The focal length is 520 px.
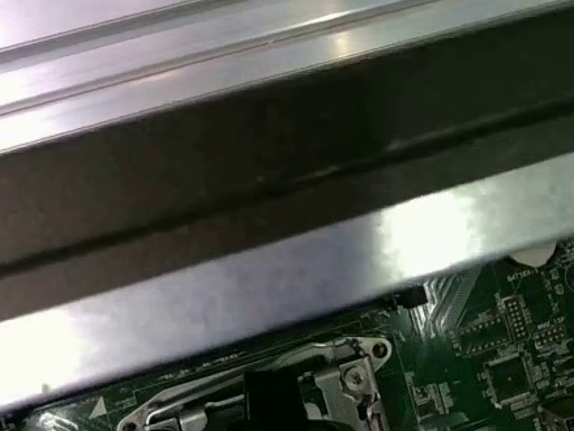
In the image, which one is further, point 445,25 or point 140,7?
point 445,25

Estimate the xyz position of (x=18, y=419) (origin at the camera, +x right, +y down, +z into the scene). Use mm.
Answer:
(-91, 70, 172)

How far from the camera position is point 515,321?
20.6cm

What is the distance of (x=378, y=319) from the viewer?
19.7cm

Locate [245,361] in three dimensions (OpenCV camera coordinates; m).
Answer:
(-0.015, 0.051, 0.184)

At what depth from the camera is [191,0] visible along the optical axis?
208mm

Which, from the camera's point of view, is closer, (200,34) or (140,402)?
(140,402)

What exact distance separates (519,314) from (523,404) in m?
0.034

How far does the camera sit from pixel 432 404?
0.656ft

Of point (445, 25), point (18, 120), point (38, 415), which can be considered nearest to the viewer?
point (38, 415)

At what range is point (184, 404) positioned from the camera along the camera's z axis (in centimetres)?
18.2

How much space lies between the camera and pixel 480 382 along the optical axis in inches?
8.01

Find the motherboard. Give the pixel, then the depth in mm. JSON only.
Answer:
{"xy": [518, 353], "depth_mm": 206}

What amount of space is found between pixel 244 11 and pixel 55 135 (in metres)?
0.094

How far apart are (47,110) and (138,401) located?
0.119 metres

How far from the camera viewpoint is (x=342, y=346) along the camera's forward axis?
0.191 meters

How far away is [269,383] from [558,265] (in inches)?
5.22

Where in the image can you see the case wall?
(219, 157)

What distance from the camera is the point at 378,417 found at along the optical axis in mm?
191
